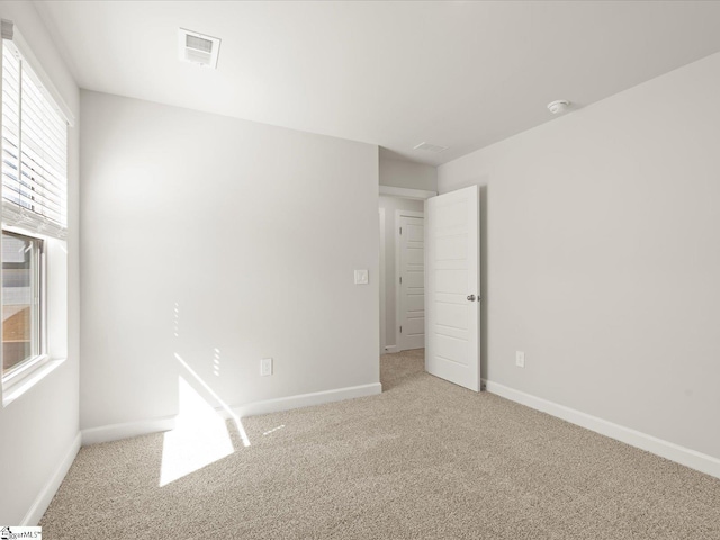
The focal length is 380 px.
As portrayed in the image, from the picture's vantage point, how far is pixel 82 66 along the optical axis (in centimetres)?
230

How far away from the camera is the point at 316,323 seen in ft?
11.1

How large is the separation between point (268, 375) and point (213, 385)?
0.43m

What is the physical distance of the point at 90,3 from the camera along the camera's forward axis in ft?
5.89

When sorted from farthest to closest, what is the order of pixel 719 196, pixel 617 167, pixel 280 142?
pixel 280 142 > pixel 617 167 > pixel 719 196

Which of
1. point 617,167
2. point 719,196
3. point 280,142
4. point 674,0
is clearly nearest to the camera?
point 674,0

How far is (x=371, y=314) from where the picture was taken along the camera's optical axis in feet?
12.0

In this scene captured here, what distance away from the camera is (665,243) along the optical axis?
94.0 inches

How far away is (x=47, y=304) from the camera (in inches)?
86.7

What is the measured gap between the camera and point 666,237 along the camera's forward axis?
2385 mm

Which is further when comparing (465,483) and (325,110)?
(325,110)

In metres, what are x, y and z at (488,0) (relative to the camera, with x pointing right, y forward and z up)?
(0.60, 1.77, 1.26)

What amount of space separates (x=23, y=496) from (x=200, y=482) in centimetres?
77

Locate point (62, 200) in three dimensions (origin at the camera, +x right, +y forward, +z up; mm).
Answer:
(-1752, 2223, 407)

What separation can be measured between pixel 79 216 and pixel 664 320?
3.88m

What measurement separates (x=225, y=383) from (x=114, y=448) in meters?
0.80

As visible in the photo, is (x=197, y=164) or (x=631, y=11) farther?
(x=197, y=164)

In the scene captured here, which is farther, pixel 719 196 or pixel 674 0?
pixel 719 196

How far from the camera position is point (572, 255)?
117 inches

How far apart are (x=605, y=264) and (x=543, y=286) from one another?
0.55 m

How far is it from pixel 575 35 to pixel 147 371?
341 centimetres

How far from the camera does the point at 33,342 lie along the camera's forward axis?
2.04m

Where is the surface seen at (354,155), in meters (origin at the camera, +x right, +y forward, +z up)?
(-0.05, 3.59, 1.08)
